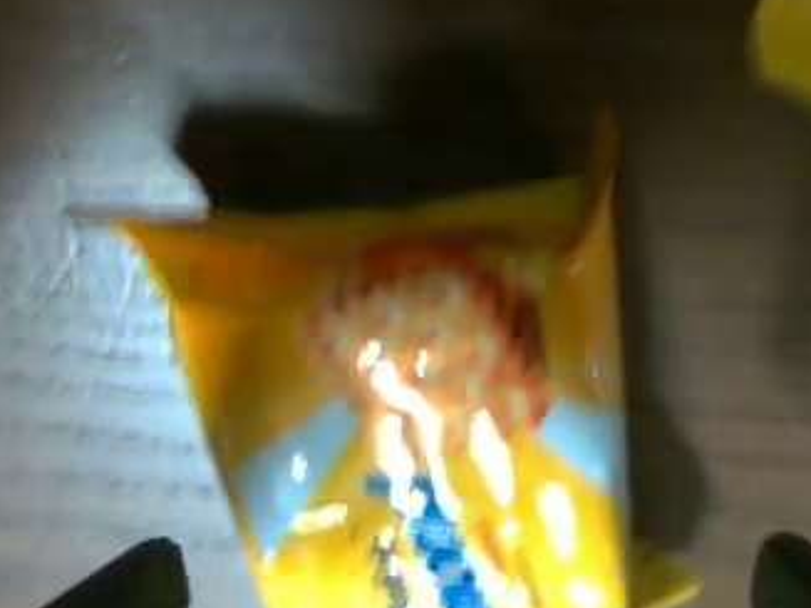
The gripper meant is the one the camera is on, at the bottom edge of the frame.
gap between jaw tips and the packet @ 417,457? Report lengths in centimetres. 1.9 cm
